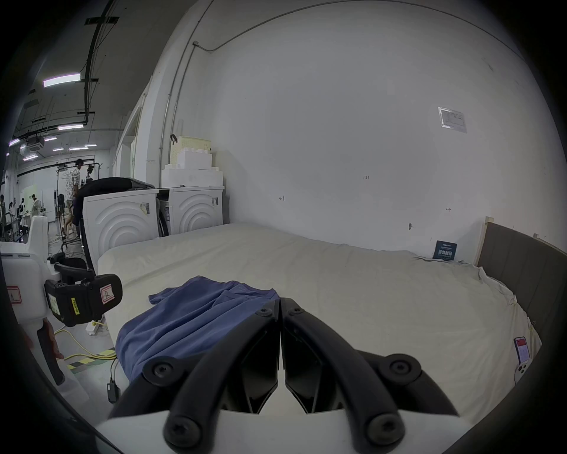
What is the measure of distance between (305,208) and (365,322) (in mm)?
972

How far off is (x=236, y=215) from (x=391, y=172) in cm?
141.1

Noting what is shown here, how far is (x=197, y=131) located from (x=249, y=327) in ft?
8.135

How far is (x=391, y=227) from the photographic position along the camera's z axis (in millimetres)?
965

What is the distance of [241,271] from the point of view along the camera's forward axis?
642 millimetres

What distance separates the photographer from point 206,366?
0.042 meters

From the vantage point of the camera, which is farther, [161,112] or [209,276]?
[161,112]

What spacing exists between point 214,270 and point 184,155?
1.058 meters

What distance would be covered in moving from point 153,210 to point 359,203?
1.434 m

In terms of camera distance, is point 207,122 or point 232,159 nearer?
point 232,159

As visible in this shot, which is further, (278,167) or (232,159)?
(232,159)

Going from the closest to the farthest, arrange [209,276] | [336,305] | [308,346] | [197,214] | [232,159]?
1. [308,346]
2. [336,305]
3. [209,276]
4. [197,214]
5. [232,159]

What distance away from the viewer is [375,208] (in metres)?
1.001

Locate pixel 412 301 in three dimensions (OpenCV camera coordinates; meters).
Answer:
(0.440, 0.253, 0.429)

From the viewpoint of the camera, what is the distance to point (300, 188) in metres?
1.253

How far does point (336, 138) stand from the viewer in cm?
105.0

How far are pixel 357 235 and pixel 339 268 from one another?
19.08 inches

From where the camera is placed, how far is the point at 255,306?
1.349 ft

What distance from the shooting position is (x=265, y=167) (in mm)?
1383

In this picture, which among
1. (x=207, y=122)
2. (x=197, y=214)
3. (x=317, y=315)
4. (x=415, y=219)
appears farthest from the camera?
(x=207, y=122)

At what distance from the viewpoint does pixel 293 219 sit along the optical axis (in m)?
1.325

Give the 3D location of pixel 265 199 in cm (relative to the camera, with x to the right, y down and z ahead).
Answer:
(-16.1, -24.7, 143.8)

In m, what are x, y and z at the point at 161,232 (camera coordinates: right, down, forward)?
(-0.941, 0.040, 1.073)
